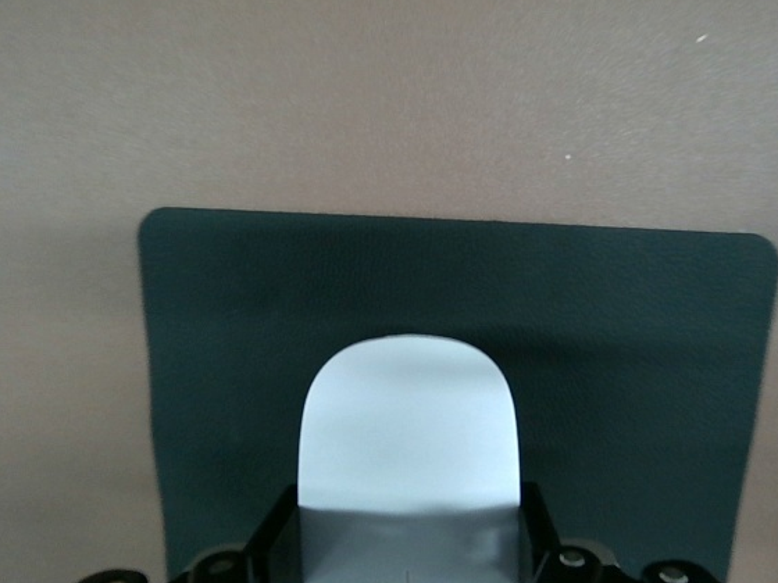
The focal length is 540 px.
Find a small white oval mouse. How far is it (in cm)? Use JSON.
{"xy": [410, 461], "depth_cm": 15.0}
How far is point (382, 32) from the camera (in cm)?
16.1
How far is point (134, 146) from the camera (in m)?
0.17
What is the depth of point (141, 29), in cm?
16.6
